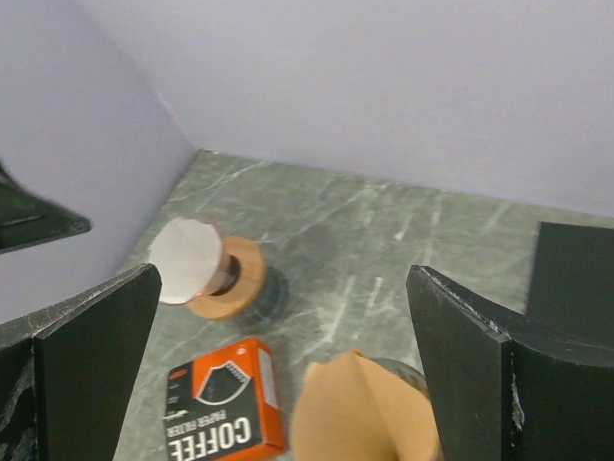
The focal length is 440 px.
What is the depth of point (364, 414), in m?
0.342
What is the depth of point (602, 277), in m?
0.464
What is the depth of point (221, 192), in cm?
84.1
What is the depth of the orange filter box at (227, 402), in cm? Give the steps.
Real size ≈ 14.4 cm
Endpoints: (165, 410), (276, 396)
Apparent size = √((276 - 165)² + (410 - 396)²) = 112 px
Distance = focal length · real size / apparent size = 440 · 14.4 / 112 = 56.6 cm
